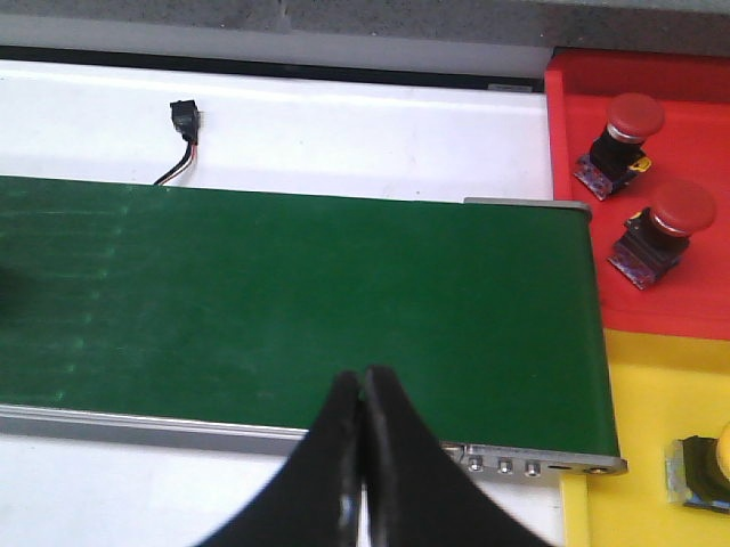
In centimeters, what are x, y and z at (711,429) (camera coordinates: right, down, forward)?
(21.3, 10.3, 34.4)

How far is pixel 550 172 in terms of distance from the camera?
1.474 ft

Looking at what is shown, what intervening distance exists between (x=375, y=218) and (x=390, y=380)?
24.6cm

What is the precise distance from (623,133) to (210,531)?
0.36m

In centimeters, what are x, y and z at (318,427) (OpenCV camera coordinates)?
(-0.7, 2.6, 8.8)

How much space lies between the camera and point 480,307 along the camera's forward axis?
318 millimetres

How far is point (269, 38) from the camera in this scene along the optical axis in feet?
1.57

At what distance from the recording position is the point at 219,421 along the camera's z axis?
0.29 metres

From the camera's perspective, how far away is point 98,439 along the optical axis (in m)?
0.34

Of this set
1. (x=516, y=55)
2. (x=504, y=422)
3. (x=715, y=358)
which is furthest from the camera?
(x=516, y=55)

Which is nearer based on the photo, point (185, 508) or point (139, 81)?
point (185, 508)

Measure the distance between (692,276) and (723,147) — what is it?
0.13 meters

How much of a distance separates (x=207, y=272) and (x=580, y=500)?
0.24 metres

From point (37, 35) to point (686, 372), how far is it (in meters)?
0.58

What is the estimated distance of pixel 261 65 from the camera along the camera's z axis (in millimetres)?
513

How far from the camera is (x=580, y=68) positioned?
1.514ft

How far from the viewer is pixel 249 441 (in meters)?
0.30

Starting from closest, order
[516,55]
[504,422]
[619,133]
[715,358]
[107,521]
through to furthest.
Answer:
[504,422], [107,521], [715,358], [619,133], [516,55]

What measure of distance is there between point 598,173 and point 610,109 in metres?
0.05

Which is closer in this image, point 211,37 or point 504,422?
point 504,422

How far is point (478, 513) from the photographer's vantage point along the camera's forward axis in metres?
0.07

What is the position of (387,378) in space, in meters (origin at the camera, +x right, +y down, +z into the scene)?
(0.005, 0.023, 0.107)

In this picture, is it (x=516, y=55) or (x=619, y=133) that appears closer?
(x=619, y=133)
